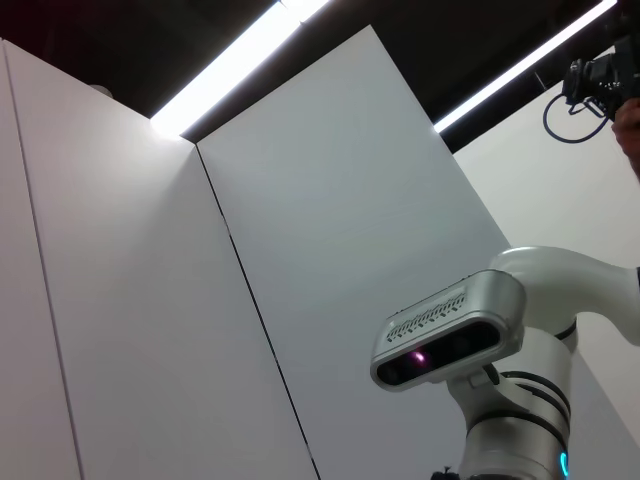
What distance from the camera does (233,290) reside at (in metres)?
1.138

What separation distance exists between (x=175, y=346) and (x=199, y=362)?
51 millimetres

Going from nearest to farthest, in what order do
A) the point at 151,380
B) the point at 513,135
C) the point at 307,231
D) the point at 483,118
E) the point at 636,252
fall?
the point at 151,380, the point at 307,231, the point at 636,252, the point at 513,135, the point at 483,118

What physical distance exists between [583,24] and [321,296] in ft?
13.327

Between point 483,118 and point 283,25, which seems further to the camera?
point 483,118

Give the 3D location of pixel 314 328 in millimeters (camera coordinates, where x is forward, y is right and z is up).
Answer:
(1096, 2, -155)

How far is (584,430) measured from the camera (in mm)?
846

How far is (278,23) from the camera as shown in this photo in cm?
304.3

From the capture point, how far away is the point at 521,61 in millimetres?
4380

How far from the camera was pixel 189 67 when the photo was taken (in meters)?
3.557

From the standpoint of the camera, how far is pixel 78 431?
2.173 feet

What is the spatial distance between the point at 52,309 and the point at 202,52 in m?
3.048

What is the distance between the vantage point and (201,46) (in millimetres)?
3497

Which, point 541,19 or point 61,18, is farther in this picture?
point 541,19

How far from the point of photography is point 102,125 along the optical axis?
3.543ft

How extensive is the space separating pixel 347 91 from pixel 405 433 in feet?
2.194

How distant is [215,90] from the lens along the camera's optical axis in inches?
121.70

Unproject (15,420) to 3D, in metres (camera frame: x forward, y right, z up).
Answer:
(0.604, -0.292, -0.175)

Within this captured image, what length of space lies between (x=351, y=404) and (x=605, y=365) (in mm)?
1338

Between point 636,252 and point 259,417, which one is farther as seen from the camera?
point 636,252

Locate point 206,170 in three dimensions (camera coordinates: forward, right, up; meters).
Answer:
(1.349, -0.236, 0.160)

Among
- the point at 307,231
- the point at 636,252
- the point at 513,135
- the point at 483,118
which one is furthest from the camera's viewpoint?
the point at 483,118

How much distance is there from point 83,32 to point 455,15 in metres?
2.226
